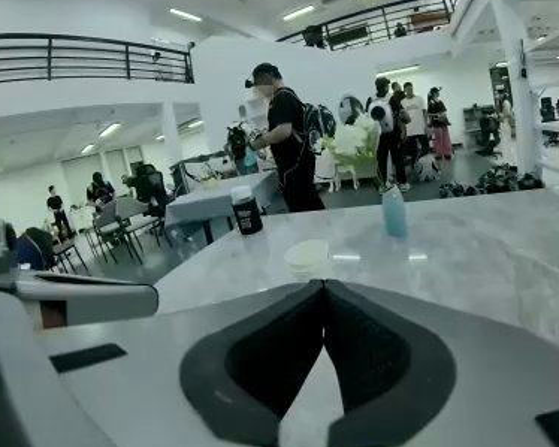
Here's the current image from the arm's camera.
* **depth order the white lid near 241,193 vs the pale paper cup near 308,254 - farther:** The white lid.
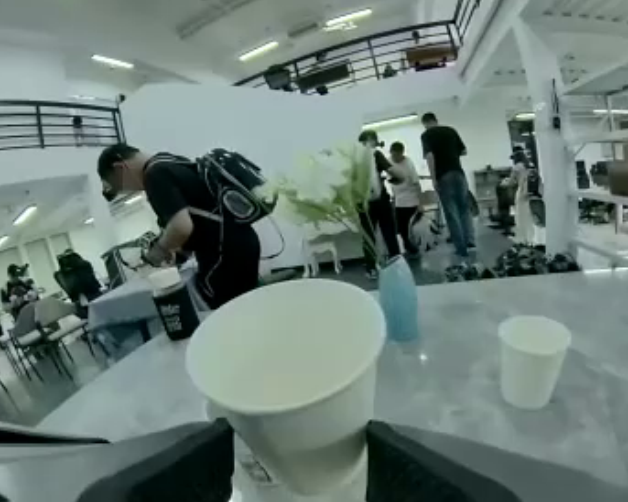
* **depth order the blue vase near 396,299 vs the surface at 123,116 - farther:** The surface at 123,116.
